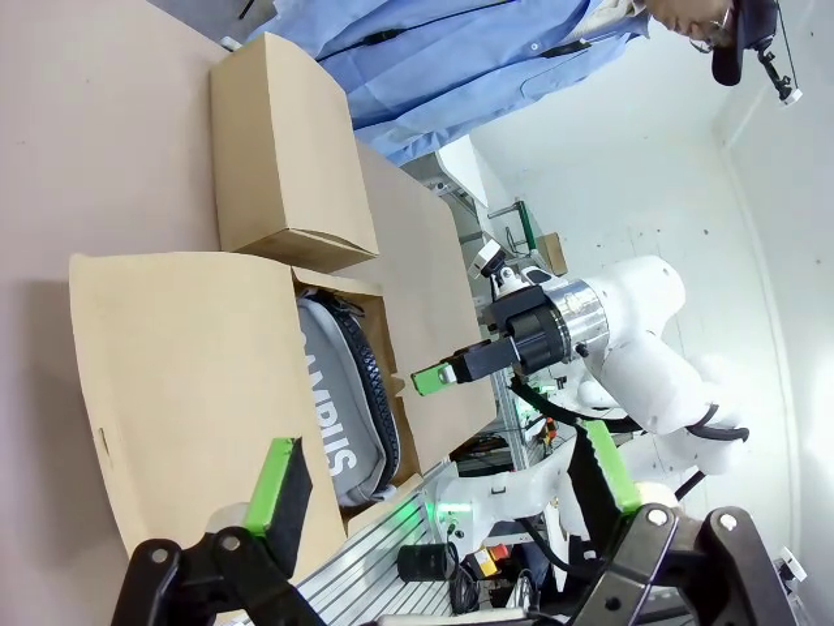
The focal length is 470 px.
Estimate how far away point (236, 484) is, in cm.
28.4
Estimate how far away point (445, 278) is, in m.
1.073
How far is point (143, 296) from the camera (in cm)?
26.7
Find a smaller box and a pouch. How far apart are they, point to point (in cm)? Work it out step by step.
Smaller box: at (280, 170), depth ~ 41.1 cm
Pouch: at (342, 417), depth ~ 45.1 cm
Offset across the image ~ 24.0 cm
Depth offset = 45.1 - 41.1 = 4.0 cm
Total distance = sqrt(offset across the image**2 + depth offset**2) = sqrt(24.0**2 + 4.0**2) = 24.3 cm
